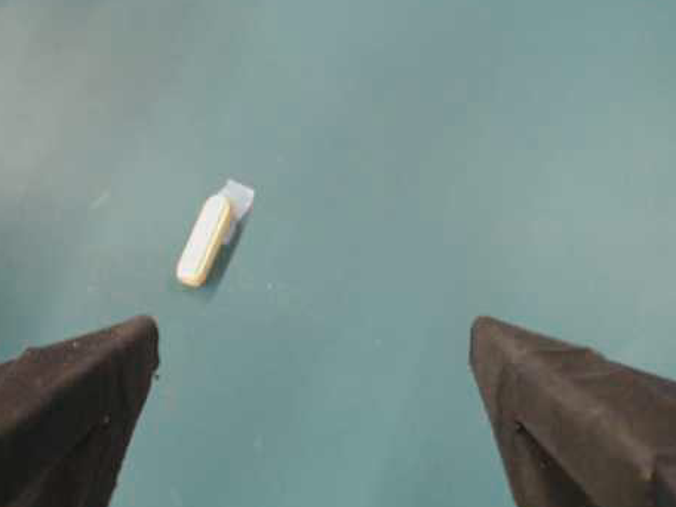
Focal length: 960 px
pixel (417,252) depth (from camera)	27.2 cm
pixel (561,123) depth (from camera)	29.1 cm
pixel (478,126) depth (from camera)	28.8 cm
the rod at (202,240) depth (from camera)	26.0 cm
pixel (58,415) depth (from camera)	11.6 cm
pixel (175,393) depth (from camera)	25.1 cm
